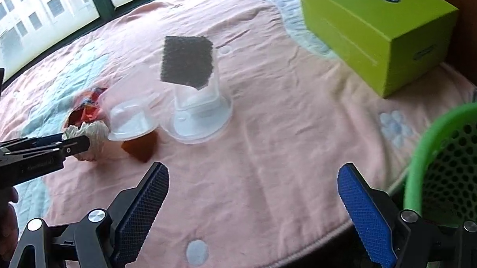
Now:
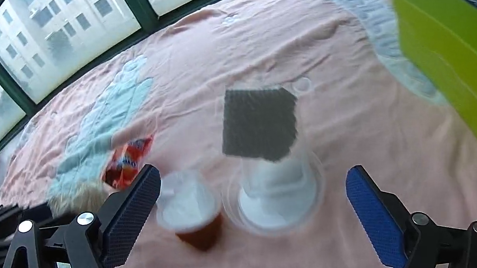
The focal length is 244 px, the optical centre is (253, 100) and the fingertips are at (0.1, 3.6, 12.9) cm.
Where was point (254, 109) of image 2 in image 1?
[184, 49]
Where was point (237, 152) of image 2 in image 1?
[171, 79]
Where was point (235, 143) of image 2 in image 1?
[170, 72]
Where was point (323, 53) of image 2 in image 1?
[244, 29]
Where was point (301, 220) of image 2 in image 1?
[216, 131]
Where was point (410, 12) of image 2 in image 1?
out of view
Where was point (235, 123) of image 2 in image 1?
[170, 59]
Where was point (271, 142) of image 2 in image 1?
[194, 73]
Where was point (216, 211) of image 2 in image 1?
[154, 128]
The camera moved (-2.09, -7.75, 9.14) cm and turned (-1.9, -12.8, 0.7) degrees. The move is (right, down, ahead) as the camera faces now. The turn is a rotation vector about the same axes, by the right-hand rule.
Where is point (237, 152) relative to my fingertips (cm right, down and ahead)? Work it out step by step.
Same point in image 1: (171, 79)
Lens distortion: small
With the camera's turn undone = (171, 79) rotated by (1.9, 12.8, -0.7) degrees = (228, 73)
Parallax in y = 73 − 152 = -79 px
Pixels from centre = 73 − 100 = -27 px
Depth = (focal length × move down − pixels from centre × move ahead) / parallax = (244 × (-7.75) − (-27) × 9.14) / (-79) = (-1891 − (-246.78)) / (-79) = -1644.22 / (-79) = 20.8 cm
Right of the camera = (x − centre x) × depth / focal length = (237 − 253) × 20.8 / 244 = -1.4 cm
Down from the camera = (y − centre y) × depth / focal length = (152 − 100) × 20.8 / 244 = 4.4 cm
Offset = (right, down, depth) − fingertips = (-1.4, 4.4, 20.8) − (0.1, 3.6, 12.9) = (-1.5, 0.8, 7.9) cm
Between the fingers? no
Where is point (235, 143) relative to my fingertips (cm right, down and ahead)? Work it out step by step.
Same point in image 1: (170, 72)
Lens distortion: small
With the camera's turn undone = (170, 72) rotated by (1.9, 12.8, -0.7) degrees = (227, 66)
Parallax in y = 66 − 143 = -77 px
Pixels from centre = 66 − 100 = -34 px
Depth = (focal length × move down − pixels from centre × move ahead) / parallax = (244 × (-7.75) − (-34) × 9.14) / (-77) = (-1891 − (-310.76)) / (-77) = -1580.24 / (-77) = 20.5 cm
Right of the camera = (x − centre x) × depth / focal length = (235 − 253) × 20.5 / 244 = -1.5 cm
Down from the camera = (y − centre y) × depth / focal length = (143 − 100) × 20.5 / 244 = 3.6 cm
Offset = (right, down, depth) − fingertips = (-1.5, 3.6, 20.5) − (0.1, 3.6, 12.9) = (-1.6, 0.0, 7.6) cm
Between the fingers? no
